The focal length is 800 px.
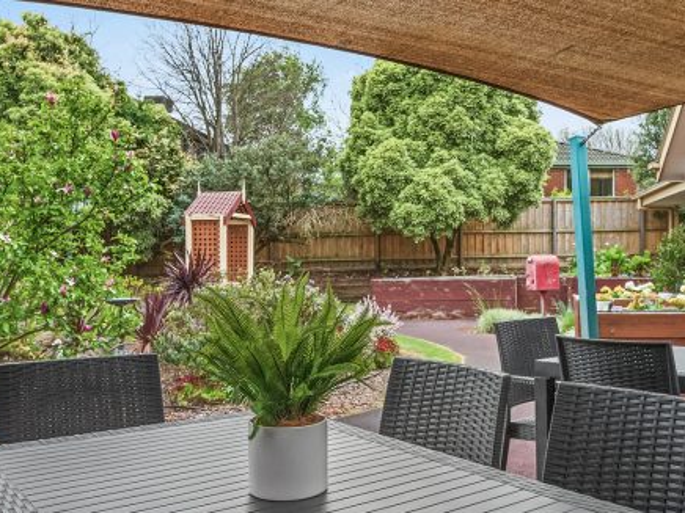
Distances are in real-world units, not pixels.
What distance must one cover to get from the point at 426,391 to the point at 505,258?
544 inches

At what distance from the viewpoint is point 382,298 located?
1293 cm

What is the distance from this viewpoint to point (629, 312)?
5.39 meters

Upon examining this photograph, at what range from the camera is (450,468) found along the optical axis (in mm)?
1801

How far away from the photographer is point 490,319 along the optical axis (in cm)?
1066

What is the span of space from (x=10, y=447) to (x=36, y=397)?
0.47 meters

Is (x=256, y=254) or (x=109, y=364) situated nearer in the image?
(x=109, y=364)

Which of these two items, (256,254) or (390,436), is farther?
(256,254)

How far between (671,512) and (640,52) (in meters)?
1.56

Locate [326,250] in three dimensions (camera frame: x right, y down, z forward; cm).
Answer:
(-32, -12, 1593)

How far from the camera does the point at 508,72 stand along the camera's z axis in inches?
111

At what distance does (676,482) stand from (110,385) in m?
1.80

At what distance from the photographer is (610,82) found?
9.48ft

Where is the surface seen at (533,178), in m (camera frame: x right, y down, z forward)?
(3.70, -1.52, 15.28)

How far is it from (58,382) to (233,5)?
1311 mm

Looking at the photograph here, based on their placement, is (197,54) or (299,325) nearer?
(299,325)

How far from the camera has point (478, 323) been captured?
1108 cm

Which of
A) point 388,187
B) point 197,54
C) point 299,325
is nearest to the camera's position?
point 299,325

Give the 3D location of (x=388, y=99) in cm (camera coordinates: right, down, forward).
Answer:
(93, -312, 1588)

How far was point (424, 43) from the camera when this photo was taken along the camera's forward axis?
2.53 metres

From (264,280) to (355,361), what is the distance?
5.34 meters

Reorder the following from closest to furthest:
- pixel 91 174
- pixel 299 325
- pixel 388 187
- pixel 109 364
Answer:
pixel 299 325, pixel 109 364, pixel 91 174, pixel 388 187

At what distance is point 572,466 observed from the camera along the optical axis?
1882mm
